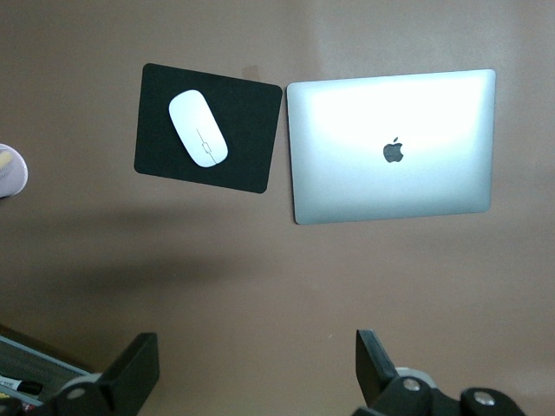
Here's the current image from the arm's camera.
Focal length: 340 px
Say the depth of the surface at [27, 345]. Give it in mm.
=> Around 540 millimetres.
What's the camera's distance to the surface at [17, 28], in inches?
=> 18.7 inches.
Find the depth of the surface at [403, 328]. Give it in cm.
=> Depth: 56.4 centimetres.
